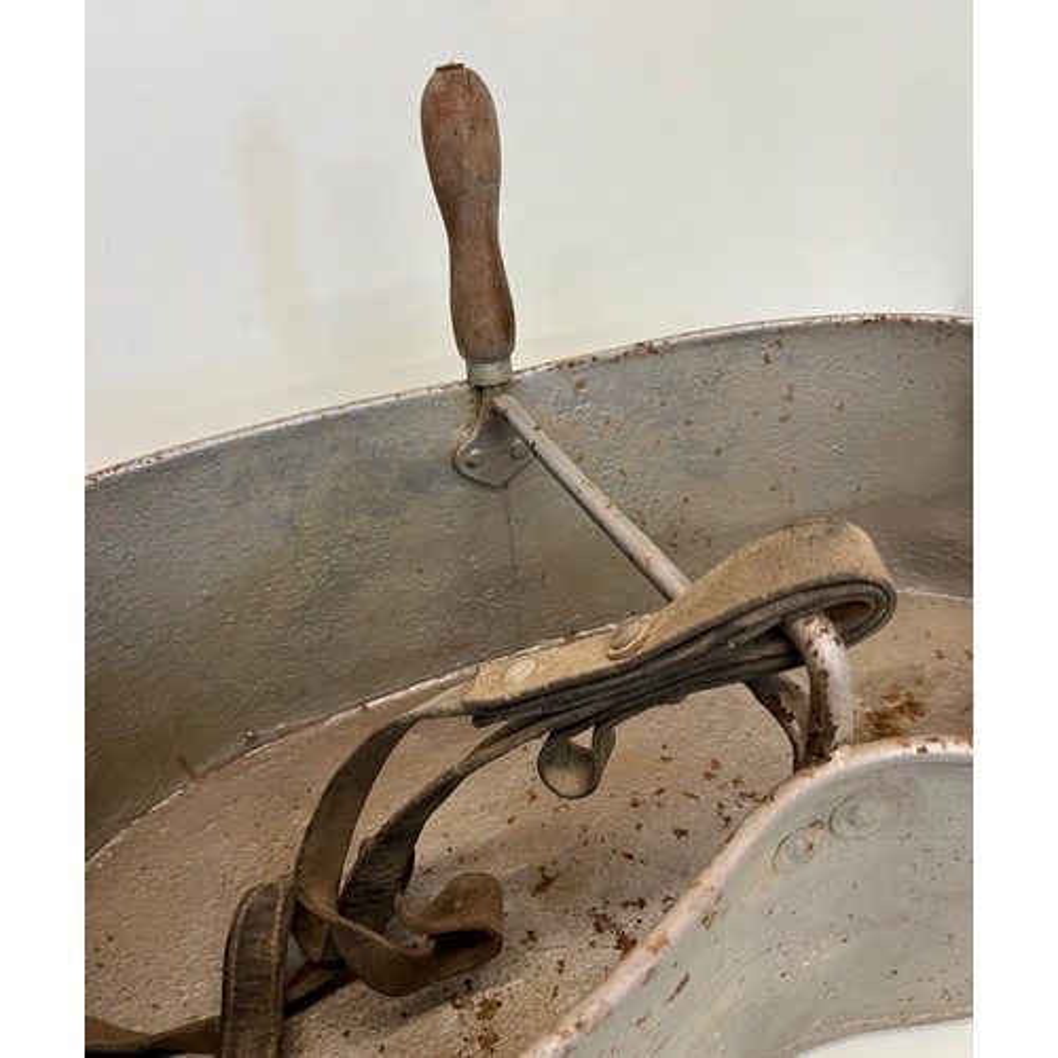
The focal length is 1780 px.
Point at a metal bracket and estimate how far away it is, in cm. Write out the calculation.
Pixel: (491, 449)
Edges: (491, 400), (491, 485)
Size in pixels = 485 - 400 = 85 px
True size ≈ 3.6 cm
Distance = focal length * true size / size in pixels = 1780 * 3.6 / 85 = 75.4 cm
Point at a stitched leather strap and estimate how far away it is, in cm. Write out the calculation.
Pixel: (517, 712)
Edges: (92, 1048), (853, 527)
Size in pixels = sqrt((853 - 92)^2 + (1048 - 527)^2) = 922 px
True size ≈ 29.0 cm
Distance = focal length * true size / size in pixels = 1780 * 29.0 / 922 = 56.0 cm
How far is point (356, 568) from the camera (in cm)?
76.7
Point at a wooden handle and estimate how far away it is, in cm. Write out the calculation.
Pixel: (468, 216)
Edges: (455, 64), (489, 381)
Size in pixels = sqrt((489 - 455)^2 + (381 - 64)^2) = 319 px
True size ≈ 13.0 cm
Distance = focal length * true size / size in pixels = 1780 * 13.0 / 319 = 72.5 cm
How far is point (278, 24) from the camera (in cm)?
87.7
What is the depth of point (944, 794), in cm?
54.2
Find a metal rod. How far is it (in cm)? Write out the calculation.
Pixel: (673, 578)
Edges: (491, 400), (851, 701)
Size in pixels = sqrt((851 - 491)^2 + (701 - 400)^2) = 469 px
True size ≈ 16.6 cm
Distance = focal length * true size / size in pixels = 1780 * 16.6 / 469 = 63.0 cm
